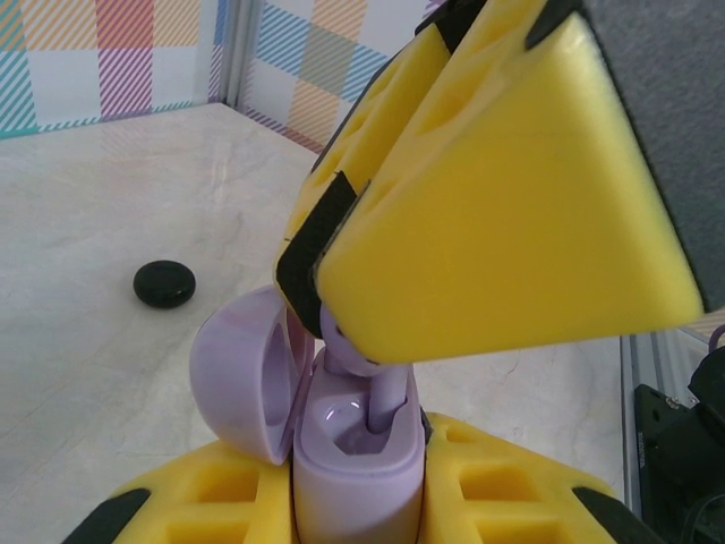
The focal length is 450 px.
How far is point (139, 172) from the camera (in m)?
0.517
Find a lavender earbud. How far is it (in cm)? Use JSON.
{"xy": [385, 397], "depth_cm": 7.3}
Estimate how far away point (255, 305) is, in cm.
7.3
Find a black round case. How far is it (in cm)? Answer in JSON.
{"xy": [165, 285], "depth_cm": 36.7}
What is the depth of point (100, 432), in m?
0.276
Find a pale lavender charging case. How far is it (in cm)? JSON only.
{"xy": [357, 477], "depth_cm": 5.9}
